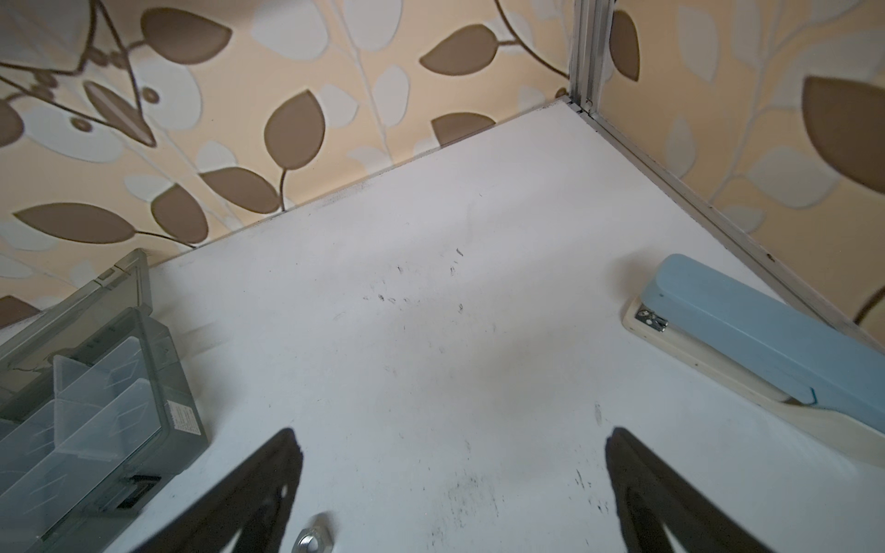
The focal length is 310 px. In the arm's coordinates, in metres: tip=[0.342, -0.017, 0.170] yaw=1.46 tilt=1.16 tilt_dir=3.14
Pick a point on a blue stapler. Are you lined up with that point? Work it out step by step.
Blue stapler: at (766, 344)
Spot straight below the gripper: (508, 501)
Error right in the image: about 0.166 m
Error up in the image: about 0.065 m
Image right, in the arm's axes = (cos(yaw), sin(yaw)) = (cos(1.46), sin(1.46)) = (0.111, 0.994)
Image up, in the arm's axes = (-sin(yaw), cos(yaw)) = (-0.994, 0.111)
Move = error right * image right + error up * image up = 0.166 * (0.111, 0.994) + 0.065 * (-0.994, 0.111) = (-0.046, 0.172) m
Target = tip + move = (0.342, -0.017) + (-0.046, 0.172) = (0.296, 0.155) m
Length of the move = sqrt((-0.046)^2 + 0.172^2) = 0.178 m
Lined up (within 0.02 m)? 0.178 >= 0.02, so no
